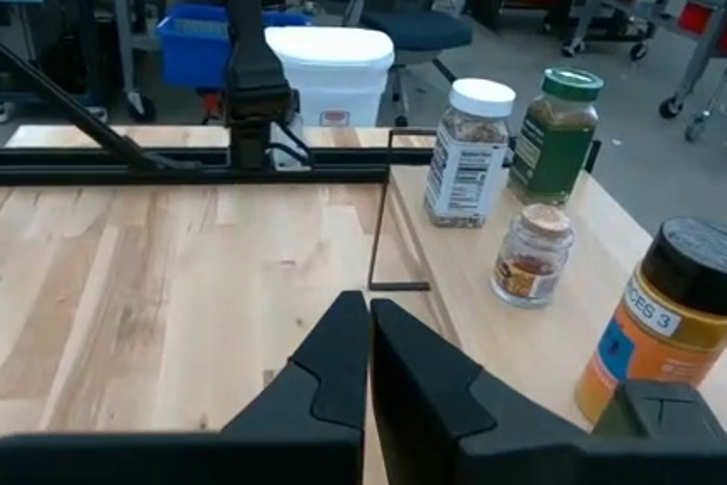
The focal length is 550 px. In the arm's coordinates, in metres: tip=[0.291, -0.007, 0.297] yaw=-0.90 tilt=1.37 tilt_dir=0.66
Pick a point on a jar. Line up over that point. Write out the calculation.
Jar: pixel (535, 252)
Spot straight below the gripper: below the picture
Offset right in the picture ≈ 0.130 m
Offset up in the picture ≈ 0.197 m
Picture right, in the arm's axes = (cos(yaw), sin(yaw)) = (cos(-0.90), sin(-0.90)) = (0.622, -0.783)
Picture up, in the arm's axes = (-sin(yaw), cos(yaw)) = (0.783, 0.622)
Move = offset right * picture right + offset up * picture up = 0.130 * (0.622, -0.783) + 0.197 * (0.783, 0.622) = (0.235, 0.021) m
Target = tip + move = (0.291, -0.007) + (0.235, 0.021) = (0.526, 0.014) m
Length of the move = sqrt(0.235^2 + 0.021^2) = 0.236 m
Already lined up (within 0.02 m)? 0.236 >= 0.02, so no
